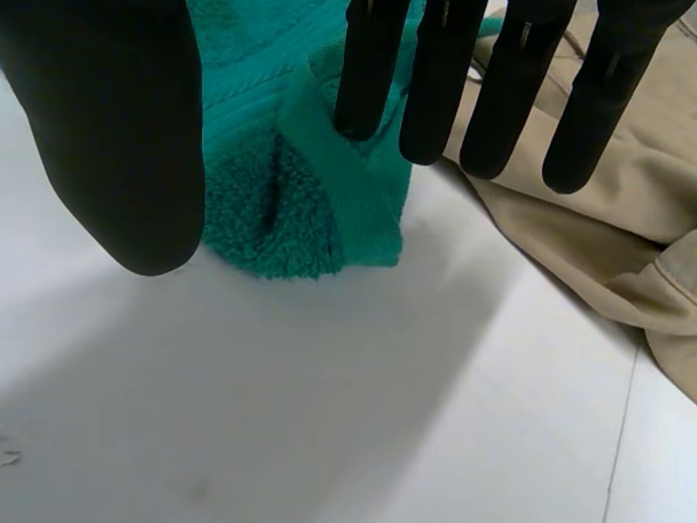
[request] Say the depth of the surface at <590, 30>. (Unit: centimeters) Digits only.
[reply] 29.4
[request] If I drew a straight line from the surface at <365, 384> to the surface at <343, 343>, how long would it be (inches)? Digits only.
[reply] 0.5
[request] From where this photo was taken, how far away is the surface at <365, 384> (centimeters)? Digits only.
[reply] 14.3
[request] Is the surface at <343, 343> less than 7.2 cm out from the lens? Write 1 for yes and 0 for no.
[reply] 0
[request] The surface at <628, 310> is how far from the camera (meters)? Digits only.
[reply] 0.202
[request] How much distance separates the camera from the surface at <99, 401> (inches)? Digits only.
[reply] 4.4
